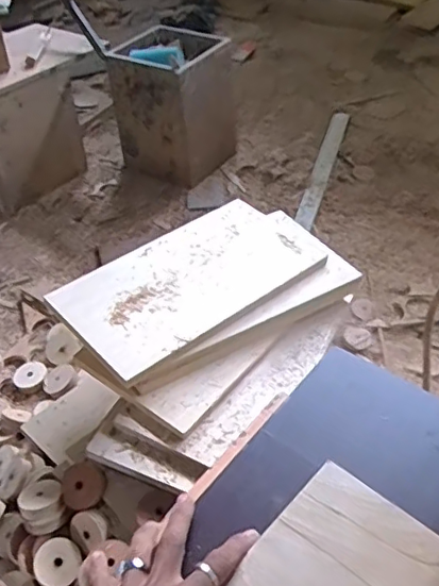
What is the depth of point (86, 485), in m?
0.841
